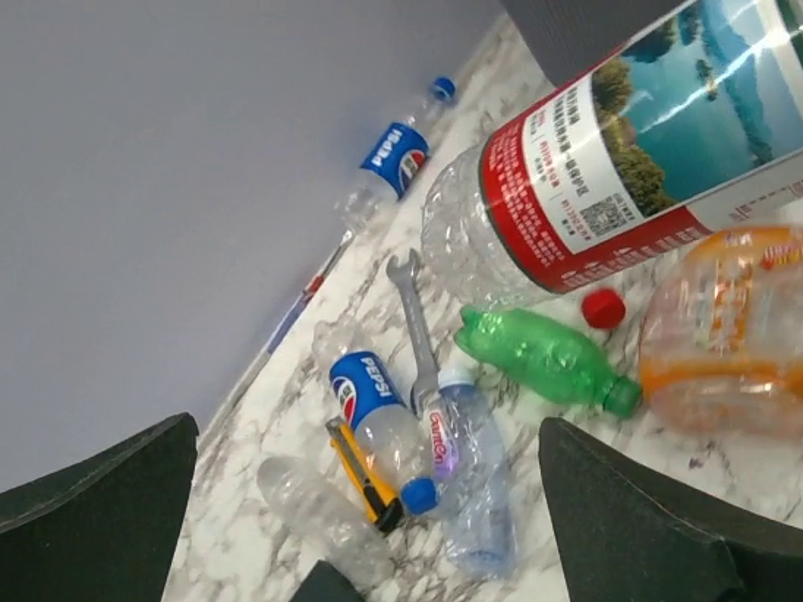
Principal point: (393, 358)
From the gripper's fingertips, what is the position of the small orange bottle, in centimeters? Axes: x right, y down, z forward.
23.6, -3.1, 22.2

